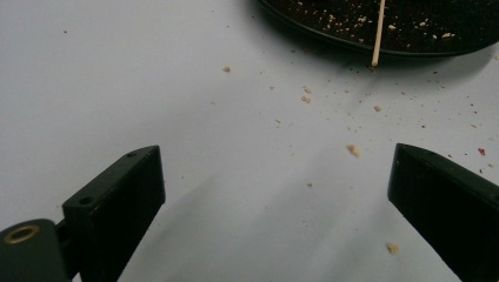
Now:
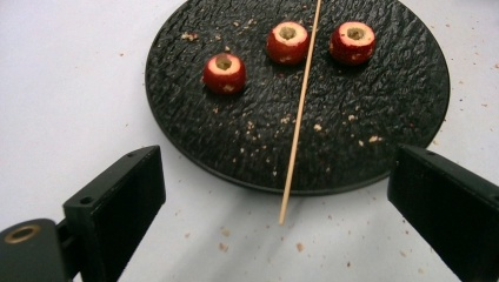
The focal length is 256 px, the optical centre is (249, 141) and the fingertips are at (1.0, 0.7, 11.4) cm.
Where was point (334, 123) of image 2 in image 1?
[409, 22]
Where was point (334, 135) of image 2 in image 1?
[409, 31]
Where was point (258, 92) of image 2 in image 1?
out of view
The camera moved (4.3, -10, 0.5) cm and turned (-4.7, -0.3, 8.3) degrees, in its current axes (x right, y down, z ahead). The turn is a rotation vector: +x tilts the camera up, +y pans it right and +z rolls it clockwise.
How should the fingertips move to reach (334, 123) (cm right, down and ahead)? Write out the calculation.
Same point in image 1: (409, 22)
Lens distortion: small
Without the rotation = (409, 22) rotated by (4.7, 0.3, -8.3) degrees = (397, -29)
Parallax in y = -29 - 123 = -152 px
Pixels from centre = -29 - 141 = -170 px
Depth = (focal length * move down - pixels from centre * move ahead) / parallax = (256 * (-10) - (-170) * 0.5) / (-152) = (-2560 - (-85)) / (-152) = -2475 / (-152) = 16.3 cm
Right of the camera = (x - centre x) * depth / focal length = (334 - 249) * 16.3 / 256 = 5.4 cm
Down from the camera = (y - centre y) * depth / focal length = (123 - 141) * 16.3 / 256 = -1.1 cm
Offset = (right, down, depth) - fingertips = (5.4, -1.1, 16.3) - (1.0, 0.7, 11.4) = (4.4, -1.8, 4.9) cm
Would closing now pinch that exact spot? no
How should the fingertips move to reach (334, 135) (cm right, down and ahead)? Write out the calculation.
Same point in image 1: (409, 31)
Lens distortion: small
Without the rotation = (409, 31) rotated by (4.7, 0.3, -8.3) degrees = (398, -19)
Parallax in y = -19 - 135 = -154 px
Pixels from centre = -19 - 141 = -160 px
Depth = (focal length * move down - pixels from centre * move ahead) / parallax = (256 * (-10) - (-160) * 0.5) / (-154) = (-2560 - (-80)) / (-154) = -2480 / (-154) = 16.1 cm
Right of the camera = (x - centre x) * depth / focal length = (334 - 249) * 16.1 / 256 = 5.3 cm
Down from the camera = (y - centre y) * depth / focal length = (135 - 141) * 16.1 / 256 = -0.4 cm
Offset = (right, down, depth) - fingertips = (5.3, -0.4, 16.1) - (1.0, 0.7, 11.4) = (4.3, -1.1, 4.7) cm
Would closing now pinch that exact spot? no
